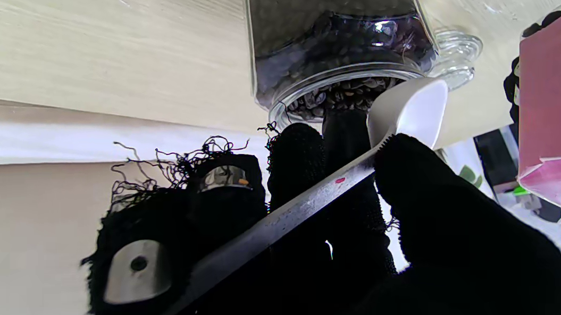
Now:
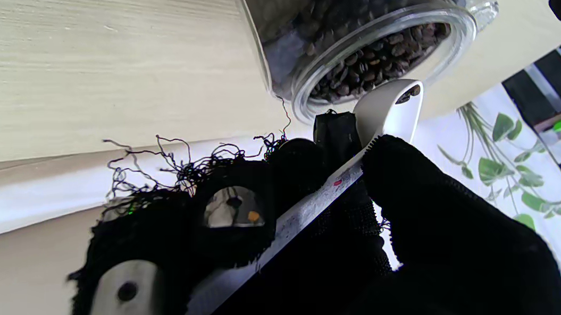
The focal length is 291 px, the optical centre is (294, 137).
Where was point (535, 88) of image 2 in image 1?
[505, 151]
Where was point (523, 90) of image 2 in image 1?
[495, 149]
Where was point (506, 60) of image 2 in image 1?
[478, 119]
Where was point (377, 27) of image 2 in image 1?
[351, 71]
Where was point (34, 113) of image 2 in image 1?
[26, 60]
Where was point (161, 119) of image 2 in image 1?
[150, 95]
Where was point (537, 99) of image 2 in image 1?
[506, 161]
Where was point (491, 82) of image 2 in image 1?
[464, 135]
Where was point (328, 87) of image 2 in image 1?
[305, 106]
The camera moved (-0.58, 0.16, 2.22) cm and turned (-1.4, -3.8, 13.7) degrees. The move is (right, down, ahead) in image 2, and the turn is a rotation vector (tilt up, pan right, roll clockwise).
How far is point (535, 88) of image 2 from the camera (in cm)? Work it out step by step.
Match in image 1: (505, 151)
Lens distortion: small
Corrected for the turn = (505, 151) rotated by (1.4, 3.8, -13.7) degrees = (532, 89)
Shift in x = 532 − 535 = -3 px, too small to triangulate
Estimated depth ≈ 228.1 cm
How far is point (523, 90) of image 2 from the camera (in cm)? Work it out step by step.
Match in image 1: (495, 149)
Lens distortion: small
Corrected for the turn = (495, 149) rotated by (1.4, 3.8, -13.7) degrees = (521, 90)
Shift in x = 521 − 523 = -2 px, too small to triangulate
Estimated depth ≈ 234.4 cm
